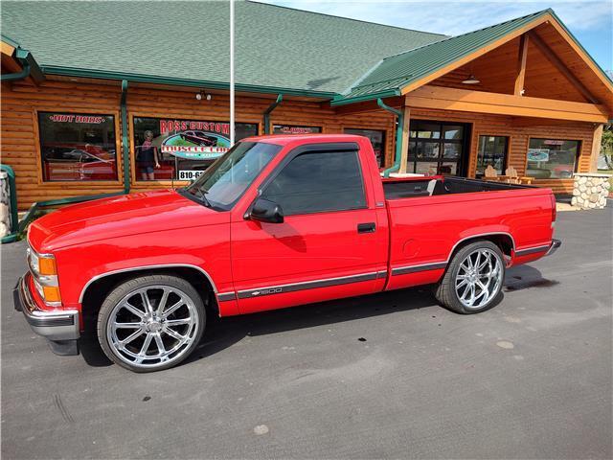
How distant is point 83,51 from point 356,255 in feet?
33.0

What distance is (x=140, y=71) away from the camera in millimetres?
10422

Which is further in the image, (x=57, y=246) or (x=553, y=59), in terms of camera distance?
(x=553, y=59)

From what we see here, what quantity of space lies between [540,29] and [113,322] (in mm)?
12987

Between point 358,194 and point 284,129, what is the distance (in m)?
9.55

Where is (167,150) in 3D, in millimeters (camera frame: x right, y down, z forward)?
(-3817, -2164, 11891)

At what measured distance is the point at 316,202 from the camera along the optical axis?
13.0 feet

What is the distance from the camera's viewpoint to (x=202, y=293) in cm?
400

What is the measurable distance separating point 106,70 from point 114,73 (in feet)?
0.86

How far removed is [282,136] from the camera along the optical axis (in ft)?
14.2

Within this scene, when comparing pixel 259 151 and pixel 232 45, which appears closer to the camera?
pixel 259 151

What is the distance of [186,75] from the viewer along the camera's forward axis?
1090 centimetres

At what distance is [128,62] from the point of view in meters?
10.8

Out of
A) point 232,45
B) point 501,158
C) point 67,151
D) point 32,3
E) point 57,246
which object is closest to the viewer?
point 57,246

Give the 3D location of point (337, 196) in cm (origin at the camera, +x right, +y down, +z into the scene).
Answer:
(29, -31, 405)

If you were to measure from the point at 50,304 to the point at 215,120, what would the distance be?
9.70 m

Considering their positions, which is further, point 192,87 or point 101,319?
point 192,87

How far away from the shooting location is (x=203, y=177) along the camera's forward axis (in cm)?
461

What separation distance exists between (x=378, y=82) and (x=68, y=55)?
7.66 m

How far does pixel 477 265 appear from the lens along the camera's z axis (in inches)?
195

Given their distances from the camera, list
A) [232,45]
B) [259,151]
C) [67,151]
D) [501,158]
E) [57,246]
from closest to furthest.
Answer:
[57,246], [259,151], [232,45], [67,151], [501,158]

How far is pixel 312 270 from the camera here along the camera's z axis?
3975 millimetres

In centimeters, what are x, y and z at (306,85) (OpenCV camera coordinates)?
(-1, -413, 1243)
